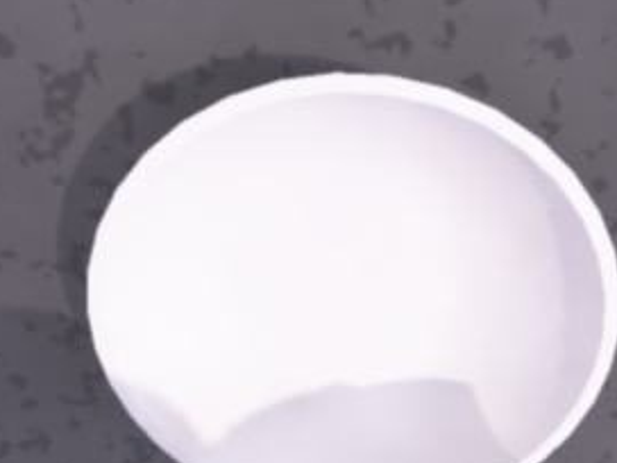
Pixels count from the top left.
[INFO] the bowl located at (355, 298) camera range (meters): 0.175
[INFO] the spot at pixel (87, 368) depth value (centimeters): 19.7
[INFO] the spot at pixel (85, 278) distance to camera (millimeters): 184
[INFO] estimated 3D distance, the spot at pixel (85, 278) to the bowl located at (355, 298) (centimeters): 6.6
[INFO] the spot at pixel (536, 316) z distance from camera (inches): 6.5
